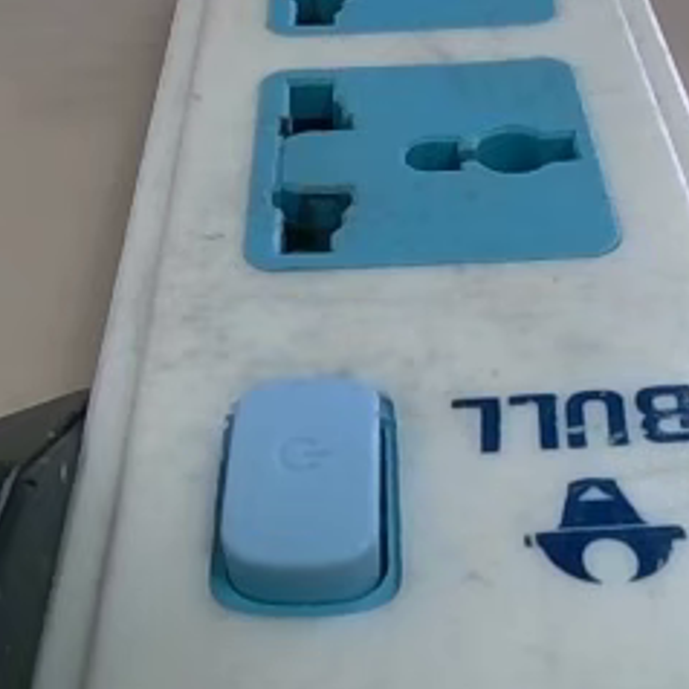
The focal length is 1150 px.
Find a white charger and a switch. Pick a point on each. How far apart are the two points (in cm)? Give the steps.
White charger: pixel (473, 612), depth ≈ 7.4 cm
Switch: pixel (305, 496), depth ≈ 7.7 cm
Gap in the image plane ≈ 1.3 cm
Depth gap = 7.7 - 7.4 = 0.3 cm
Distance = sqrt(gap in the image plane^2 + depth gap^2) = sqrt(1.3^2 + 0.3^2) = 1.3 cm
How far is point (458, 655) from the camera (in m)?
0.071
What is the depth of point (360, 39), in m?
0.128
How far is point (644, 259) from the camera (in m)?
0.098
